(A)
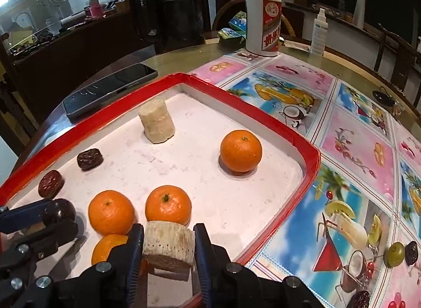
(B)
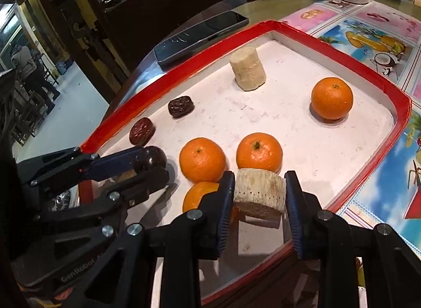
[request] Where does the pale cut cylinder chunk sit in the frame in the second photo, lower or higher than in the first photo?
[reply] higher
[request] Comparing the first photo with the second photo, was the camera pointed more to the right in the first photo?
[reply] yes
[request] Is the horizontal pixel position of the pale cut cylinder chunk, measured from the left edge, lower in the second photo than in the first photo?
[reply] no
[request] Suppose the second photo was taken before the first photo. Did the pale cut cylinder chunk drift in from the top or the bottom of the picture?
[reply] the top
